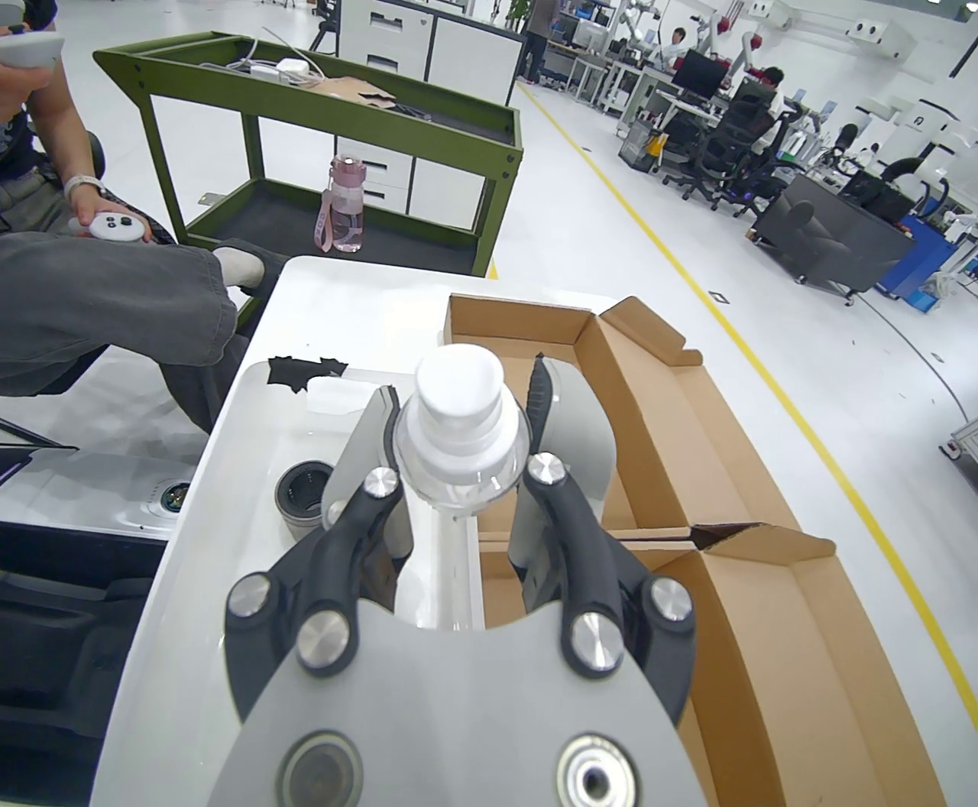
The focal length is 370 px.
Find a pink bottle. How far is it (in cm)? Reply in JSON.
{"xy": [345, 203], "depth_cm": 86.0}
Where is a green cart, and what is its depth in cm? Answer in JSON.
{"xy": [306, 101], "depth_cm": 55.8}
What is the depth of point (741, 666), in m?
0.27
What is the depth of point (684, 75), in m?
3.58
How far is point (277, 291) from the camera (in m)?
0.52
